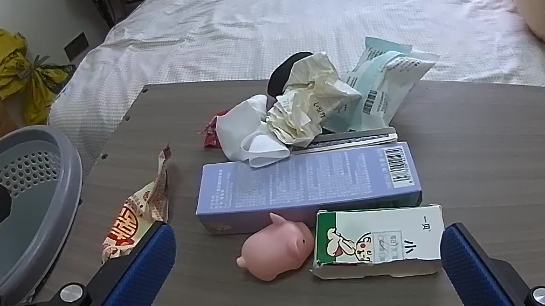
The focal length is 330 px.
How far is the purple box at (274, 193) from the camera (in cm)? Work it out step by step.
True size ≈ 15.2 cm
Opposite edges: (196, 206), (416, 171)
Apparent size = √((416 - 196)² + (206 - 171)²) = 223 px
Depth = focal length · true size / apparent size = 330 · 15.2 / 223 = 22.5 cm
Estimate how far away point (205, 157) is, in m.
0.288
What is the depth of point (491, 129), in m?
0.272
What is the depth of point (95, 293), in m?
0.067
